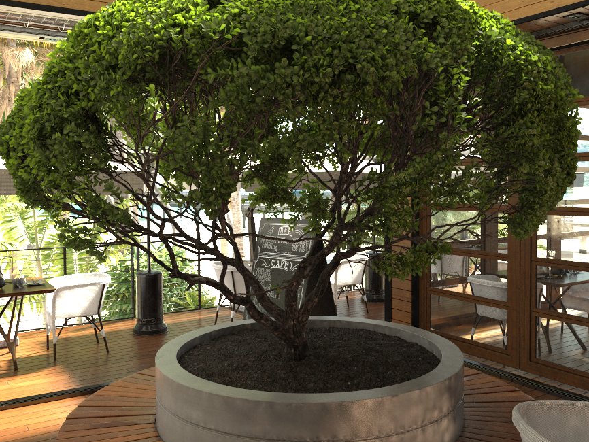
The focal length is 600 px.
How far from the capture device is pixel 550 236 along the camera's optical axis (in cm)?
519

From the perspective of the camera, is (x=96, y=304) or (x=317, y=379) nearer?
(x=317, y=379)

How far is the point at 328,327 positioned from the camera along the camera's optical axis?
3.91 m

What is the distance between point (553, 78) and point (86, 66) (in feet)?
5.51

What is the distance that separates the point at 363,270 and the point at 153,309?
9.09 ft

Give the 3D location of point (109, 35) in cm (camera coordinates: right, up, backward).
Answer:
(-65, 65, -211)

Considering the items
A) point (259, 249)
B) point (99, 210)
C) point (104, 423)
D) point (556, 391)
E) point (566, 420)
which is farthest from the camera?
point (259, 249)

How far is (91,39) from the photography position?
6.97 feet

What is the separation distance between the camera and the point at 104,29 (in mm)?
2153

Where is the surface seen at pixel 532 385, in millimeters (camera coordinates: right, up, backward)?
(1996, -1384, -5091)

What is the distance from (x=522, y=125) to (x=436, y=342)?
5.41 ft

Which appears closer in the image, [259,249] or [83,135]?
[83,135]

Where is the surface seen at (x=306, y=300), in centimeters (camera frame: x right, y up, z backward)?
(6, -41, -309)

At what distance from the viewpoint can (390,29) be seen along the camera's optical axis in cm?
193

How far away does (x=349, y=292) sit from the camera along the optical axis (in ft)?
31.7

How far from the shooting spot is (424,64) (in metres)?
1.87

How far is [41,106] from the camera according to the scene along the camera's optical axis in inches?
84.7

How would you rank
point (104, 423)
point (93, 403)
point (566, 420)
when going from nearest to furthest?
point (566, 420)
point (104, 423)
point (93, 403)

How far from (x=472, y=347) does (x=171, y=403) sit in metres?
3.94

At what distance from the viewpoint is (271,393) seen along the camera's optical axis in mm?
2578

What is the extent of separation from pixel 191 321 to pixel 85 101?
233 inches

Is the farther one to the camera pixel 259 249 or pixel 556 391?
pixel 259 249

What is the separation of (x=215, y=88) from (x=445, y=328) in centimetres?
466
